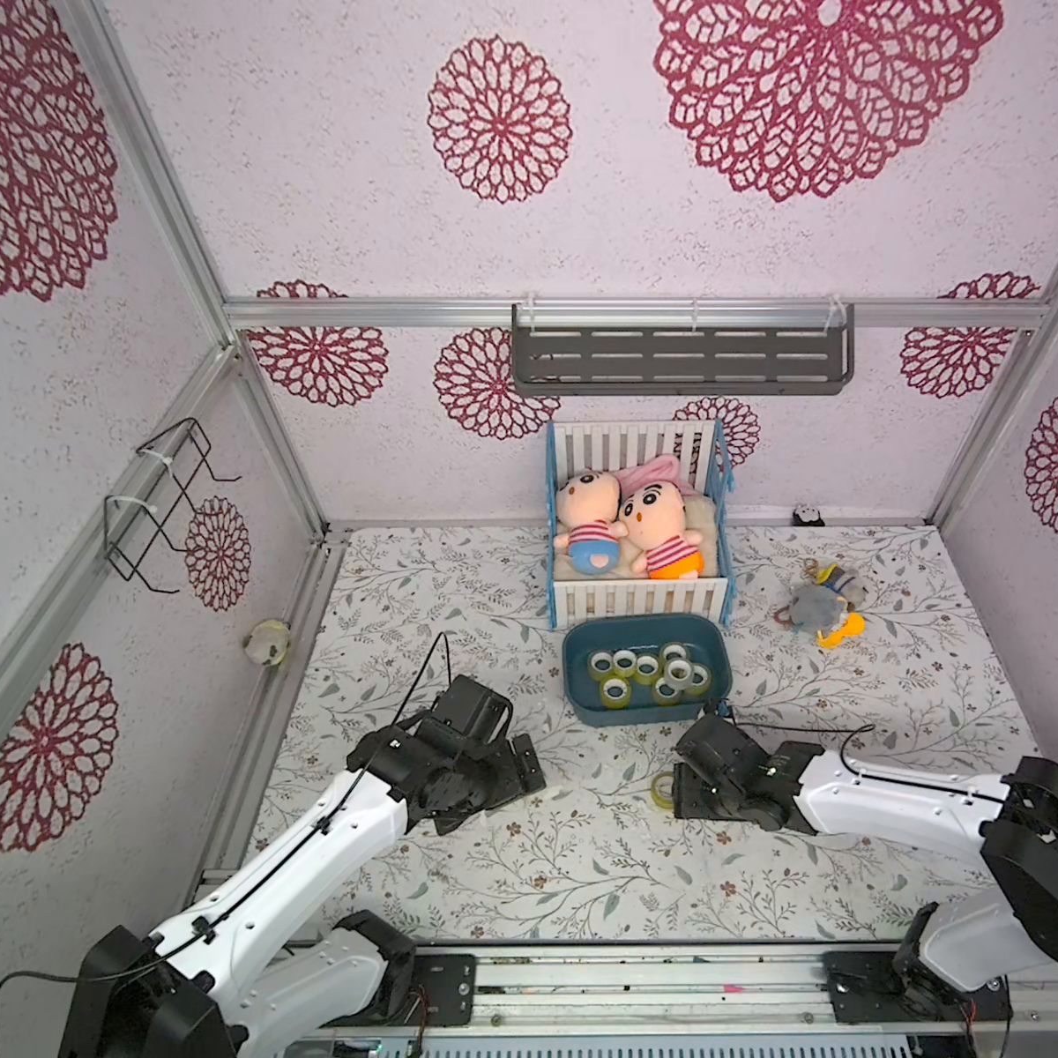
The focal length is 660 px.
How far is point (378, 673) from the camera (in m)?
1.038
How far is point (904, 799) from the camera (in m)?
0.534
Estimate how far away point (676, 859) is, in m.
0.856
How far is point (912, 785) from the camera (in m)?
0.531
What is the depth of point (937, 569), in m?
1.176
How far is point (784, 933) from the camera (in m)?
0.798
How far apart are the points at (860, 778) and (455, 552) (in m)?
0.833
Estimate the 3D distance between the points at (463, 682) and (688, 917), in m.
0.431
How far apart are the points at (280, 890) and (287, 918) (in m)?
0.022
